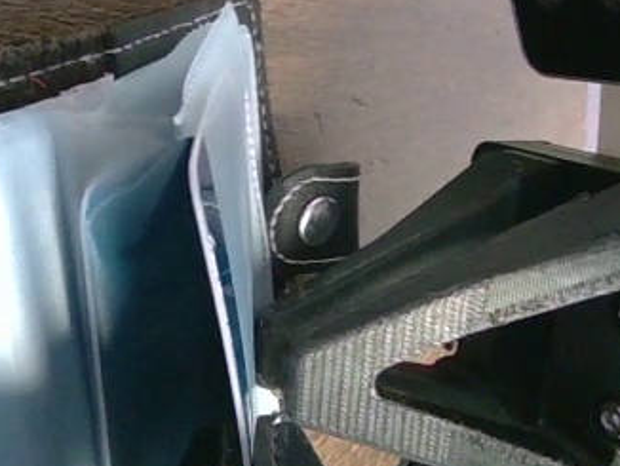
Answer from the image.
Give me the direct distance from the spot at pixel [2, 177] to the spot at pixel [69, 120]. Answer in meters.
I get 0.013 m.
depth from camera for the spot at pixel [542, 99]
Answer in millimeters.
That's 452 mm.
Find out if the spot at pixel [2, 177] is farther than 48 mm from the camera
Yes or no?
Yes.
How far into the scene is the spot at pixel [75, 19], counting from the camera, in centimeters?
Somewhere near 9.9 cm.
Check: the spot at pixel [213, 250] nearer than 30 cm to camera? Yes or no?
Yes.
